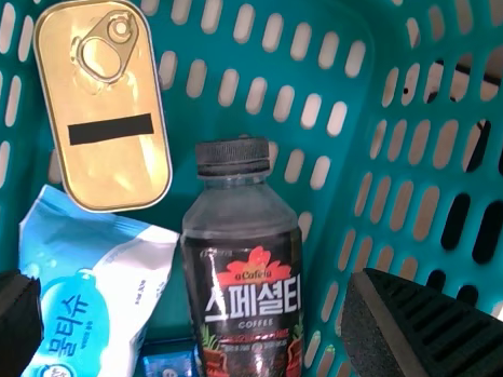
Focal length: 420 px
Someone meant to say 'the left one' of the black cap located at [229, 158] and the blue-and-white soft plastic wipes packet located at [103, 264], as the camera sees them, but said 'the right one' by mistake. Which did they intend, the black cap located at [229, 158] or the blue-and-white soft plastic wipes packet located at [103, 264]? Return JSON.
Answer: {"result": "the blue-and-white soft plastic wipes packet"}
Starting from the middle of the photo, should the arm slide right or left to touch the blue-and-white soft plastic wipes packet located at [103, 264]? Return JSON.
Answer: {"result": "left"}
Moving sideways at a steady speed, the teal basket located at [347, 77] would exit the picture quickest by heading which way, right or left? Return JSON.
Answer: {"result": "right"}
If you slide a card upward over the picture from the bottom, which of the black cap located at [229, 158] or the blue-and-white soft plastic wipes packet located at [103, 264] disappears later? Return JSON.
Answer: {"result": "the black cap"}
